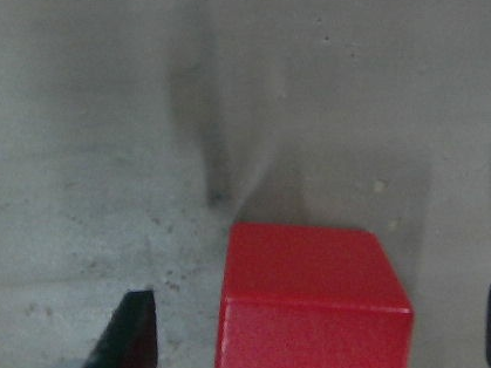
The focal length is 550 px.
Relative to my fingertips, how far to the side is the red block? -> 0.2 centimeters to the left
